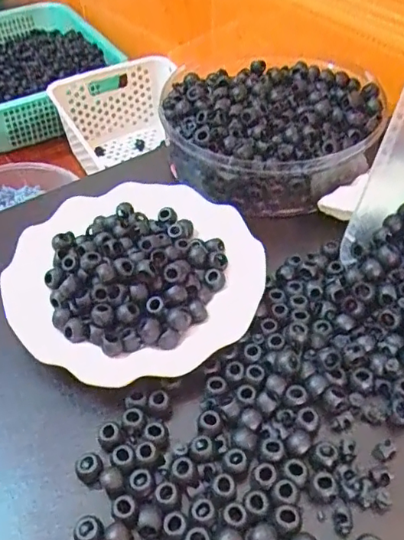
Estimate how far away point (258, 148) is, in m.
0.45
